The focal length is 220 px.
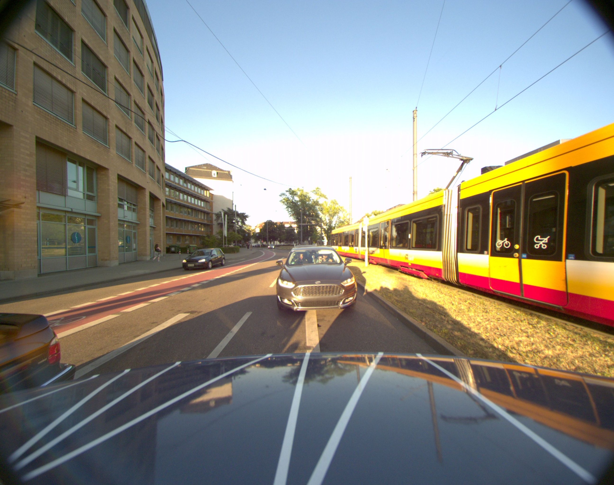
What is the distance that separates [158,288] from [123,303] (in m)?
2.38

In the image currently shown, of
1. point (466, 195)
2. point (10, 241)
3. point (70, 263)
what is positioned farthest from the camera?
point (70, 263)

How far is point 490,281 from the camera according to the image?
5.15 meters

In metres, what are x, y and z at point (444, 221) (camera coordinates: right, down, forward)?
(4.44, -0.77, 7.03)

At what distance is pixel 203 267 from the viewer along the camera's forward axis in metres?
14.4

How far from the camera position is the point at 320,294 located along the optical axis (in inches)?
166

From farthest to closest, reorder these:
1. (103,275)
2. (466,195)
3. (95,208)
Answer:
(95,208) → (103,275) → (466,195)

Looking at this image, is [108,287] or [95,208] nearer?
[108,287]

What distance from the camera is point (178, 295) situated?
7.46 m

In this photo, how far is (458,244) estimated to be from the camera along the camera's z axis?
618cm

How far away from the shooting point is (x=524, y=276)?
4.31 m

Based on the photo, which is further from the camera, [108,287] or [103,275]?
[103,275]

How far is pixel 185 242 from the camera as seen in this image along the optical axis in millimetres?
46830

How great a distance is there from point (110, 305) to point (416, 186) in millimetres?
17652

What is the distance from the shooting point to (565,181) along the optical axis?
363 cm

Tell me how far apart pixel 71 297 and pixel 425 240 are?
49.7 feet

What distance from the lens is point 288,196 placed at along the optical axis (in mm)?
69234

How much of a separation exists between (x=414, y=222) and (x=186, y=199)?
50.6m

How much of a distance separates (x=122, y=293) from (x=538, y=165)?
12.6 metres

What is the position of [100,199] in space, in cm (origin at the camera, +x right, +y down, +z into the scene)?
(-1423, -310, 1475)

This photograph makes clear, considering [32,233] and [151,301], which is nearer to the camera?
[151,301]

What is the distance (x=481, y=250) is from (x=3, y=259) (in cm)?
1805

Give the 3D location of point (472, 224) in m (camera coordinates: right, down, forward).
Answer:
(4.71, -0.57, 6.19)
